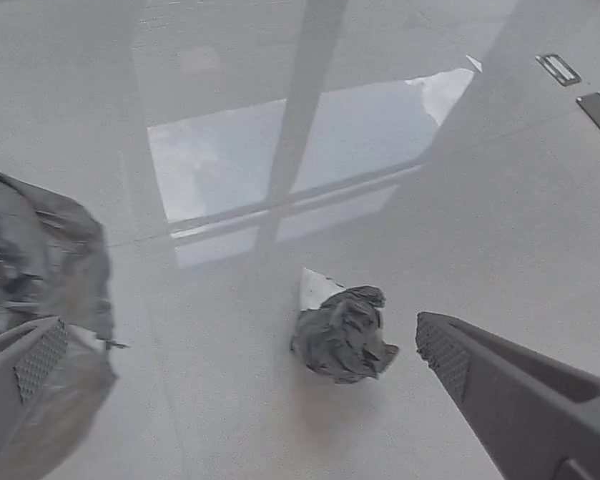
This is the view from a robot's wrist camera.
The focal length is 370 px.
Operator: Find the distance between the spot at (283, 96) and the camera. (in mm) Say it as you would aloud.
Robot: Five hundred ninety-two millimetres.
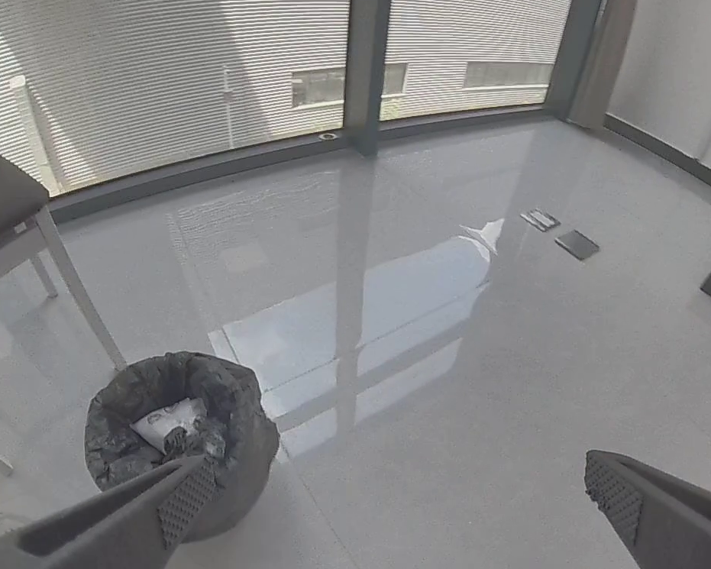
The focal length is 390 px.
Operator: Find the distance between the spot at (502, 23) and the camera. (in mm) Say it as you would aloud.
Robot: One thousand five hundred sixty-four millimetres.
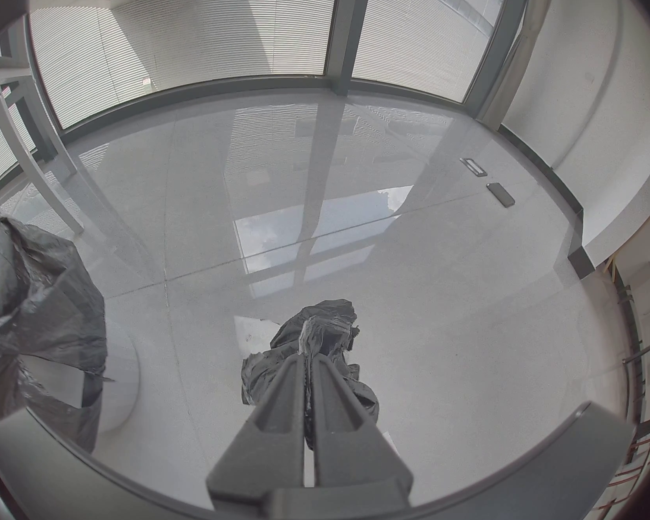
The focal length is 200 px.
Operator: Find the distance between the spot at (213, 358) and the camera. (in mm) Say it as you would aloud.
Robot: Two hundred twenty-three millimetres.
